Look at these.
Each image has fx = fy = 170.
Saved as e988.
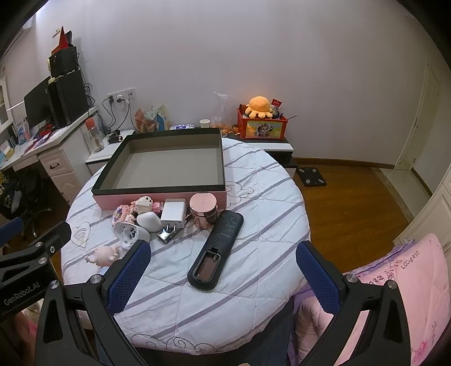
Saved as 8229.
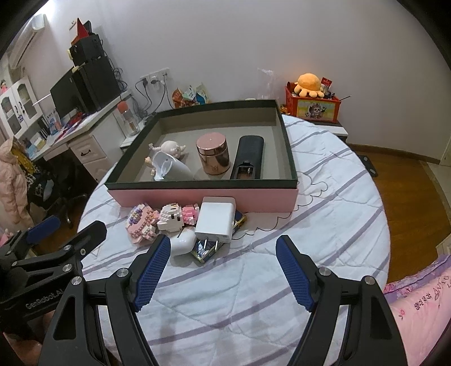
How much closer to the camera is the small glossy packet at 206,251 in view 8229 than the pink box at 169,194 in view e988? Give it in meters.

0.107

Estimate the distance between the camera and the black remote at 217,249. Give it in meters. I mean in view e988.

0.248

